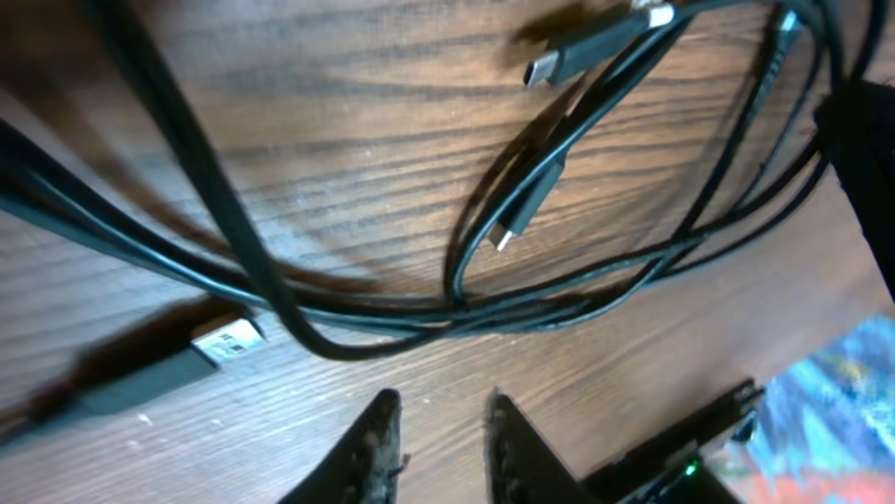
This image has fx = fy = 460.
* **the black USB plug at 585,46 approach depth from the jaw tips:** 4.6 centimeters
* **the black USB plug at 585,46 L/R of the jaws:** right
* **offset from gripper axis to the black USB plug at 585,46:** 3.3 centimeters right, then 6.9 centimeters up
